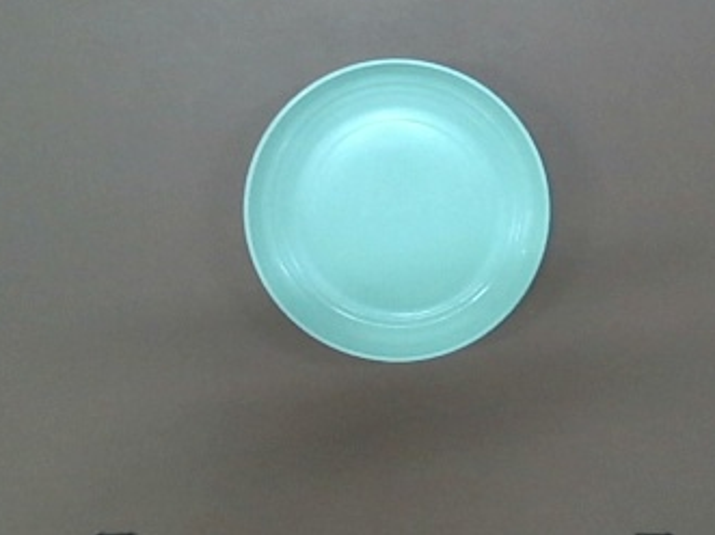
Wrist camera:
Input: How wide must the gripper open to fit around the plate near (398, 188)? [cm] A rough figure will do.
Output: 20 centimetres
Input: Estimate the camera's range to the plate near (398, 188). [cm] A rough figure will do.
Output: 56 centimetres
